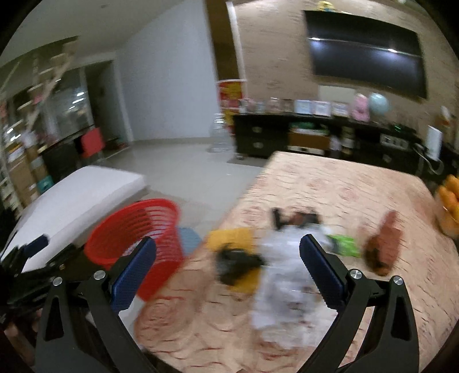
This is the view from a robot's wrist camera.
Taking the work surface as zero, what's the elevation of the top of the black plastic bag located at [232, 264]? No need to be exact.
59 mm.

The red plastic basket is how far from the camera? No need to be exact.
348 mm.

